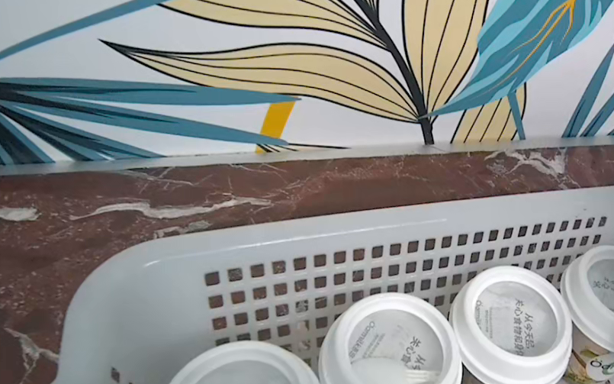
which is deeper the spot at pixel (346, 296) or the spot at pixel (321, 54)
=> The spot at pixel (321, 54).
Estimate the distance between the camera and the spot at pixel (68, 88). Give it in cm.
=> 44.8 centimeters.
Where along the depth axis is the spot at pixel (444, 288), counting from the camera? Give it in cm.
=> 29.9 centimeters.
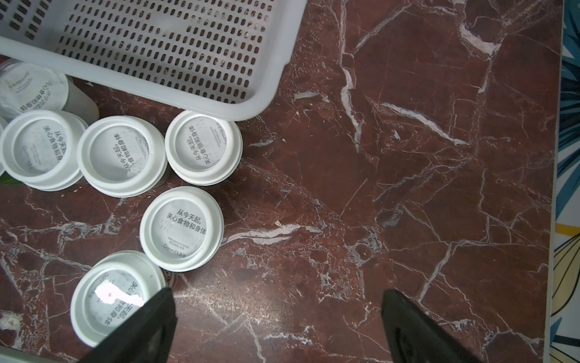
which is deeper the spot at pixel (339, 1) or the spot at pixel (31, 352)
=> The spot at pixel (339, 1).
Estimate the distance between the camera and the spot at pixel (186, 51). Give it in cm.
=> 28.1 centimeters.
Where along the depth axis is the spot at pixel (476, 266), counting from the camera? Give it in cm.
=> 29.6 centimeters.
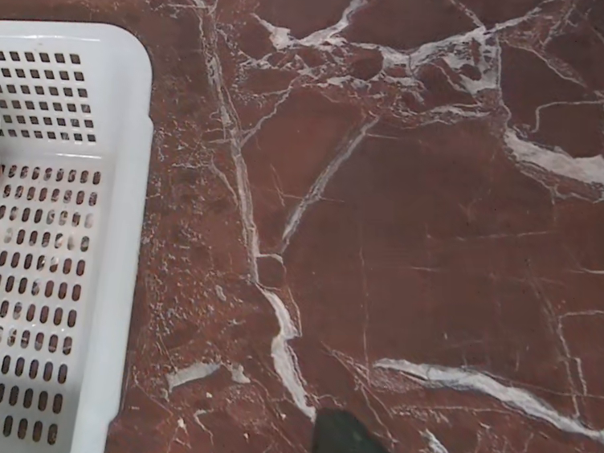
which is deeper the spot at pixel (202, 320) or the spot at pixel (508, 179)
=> The spot at pixel (508, 179).
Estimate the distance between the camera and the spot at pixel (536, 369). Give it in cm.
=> 38.1 centimeters.
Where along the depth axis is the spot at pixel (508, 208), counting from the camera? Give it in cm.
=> 41.4 centimeters.
